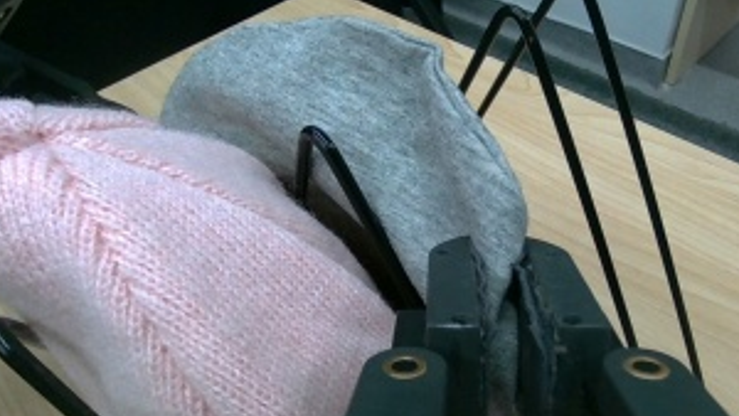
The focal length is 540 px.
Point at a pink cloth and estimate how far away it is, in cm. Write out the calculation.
Position in the image: (205, 311)
Opposite edges: (54, 350), (237, 150)
Span in pixels = sqrt((237 - 54)**2 + (350 - 150)**2) = 271 px
Physical span ~ 4.4 cm
Depth = focal length * physical span / span in pixels = 540 * 4.4 / 271 = 8.8 cm
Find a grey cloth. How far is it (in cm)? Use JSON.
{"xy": [333, 72], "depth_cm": 10.5}
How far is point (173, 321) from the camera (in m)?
0.079
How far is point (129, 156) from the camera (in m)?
0.089
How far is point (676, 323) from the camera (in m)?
0.278
